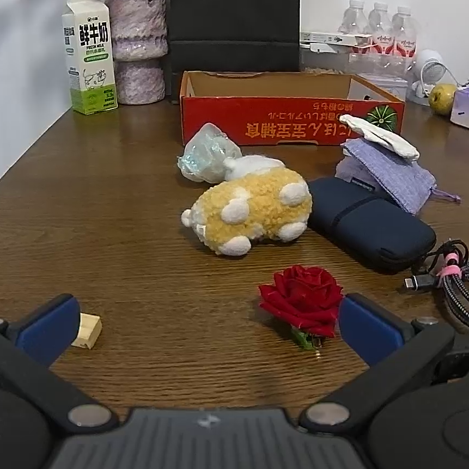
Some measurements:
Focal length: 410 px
Suppose two copies of the milk carton at (86,17) slid sideways at the same speed in opposite directions. Which way, right or left, is the one that exits the photo last going?
A: left B: right
-> B
If a curtain were drawn across the photo starting from the left edge, would the navy pouch at (355,215) be hidden before the centre is?
A: no B: yes
-> A
